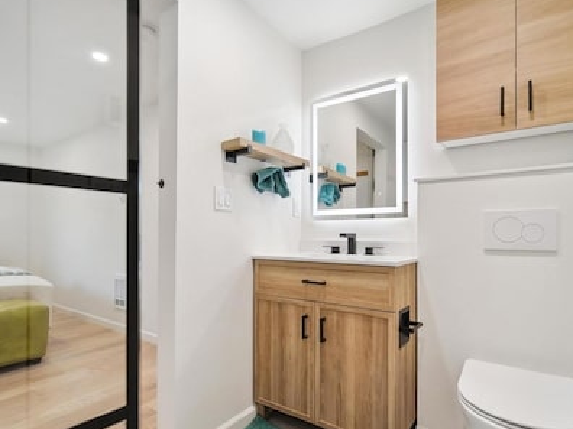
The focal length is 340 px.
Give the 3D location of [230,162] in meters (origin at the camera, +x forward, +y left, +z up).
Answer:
(1.86, 0.30, 0.27)

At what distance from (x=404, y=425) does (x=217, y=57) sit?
2.06 meters

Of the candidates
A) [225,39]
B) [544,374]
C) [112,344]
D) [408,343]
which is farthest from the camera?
[225,39]

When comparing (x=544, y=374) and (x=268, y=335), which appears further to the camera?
(x=268, y=335)

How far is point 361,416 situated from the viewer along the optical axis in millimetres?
1464

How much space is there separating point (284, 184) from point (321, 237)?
0.51 m

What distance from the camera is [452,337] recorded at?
5.22 feet

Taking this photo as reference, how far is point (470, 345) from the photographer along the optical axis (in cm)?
154

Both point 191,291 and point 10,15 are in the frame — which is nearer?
point 10,15

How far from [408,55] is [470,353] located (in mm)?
1741

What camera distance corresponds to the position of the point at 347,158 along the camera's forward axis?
233cm

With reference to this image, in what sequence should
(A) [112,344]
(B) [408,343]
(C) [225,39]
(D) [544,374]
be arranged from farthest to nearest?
1. (C) [225,39]
2. (B) [408,343]
3. (D) [544,374]
4. (A) [112,344]

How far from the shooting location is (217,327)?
5.50ft

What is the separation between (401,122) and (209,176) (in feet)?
4.01

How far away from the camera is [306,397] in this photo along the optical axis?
5.35 ft

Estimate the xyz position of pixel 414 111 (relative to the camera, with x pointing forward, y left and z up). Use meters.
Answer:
(2.11, -0.78, 0.60)

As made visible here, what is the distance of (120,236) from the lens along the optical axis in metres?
0.83

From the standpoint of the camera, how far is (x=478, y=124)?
5.62 feet

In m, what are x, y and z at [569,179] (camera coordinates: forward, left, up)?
(1.43, -1.19, 0.14)

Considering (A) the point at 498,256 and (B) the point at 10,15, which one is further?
(A) the point at 498,256

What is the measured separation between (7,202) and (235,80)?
4.59 feet

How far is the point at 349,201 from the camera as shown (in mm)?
2278

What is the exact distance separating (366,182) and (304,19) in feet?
3.52
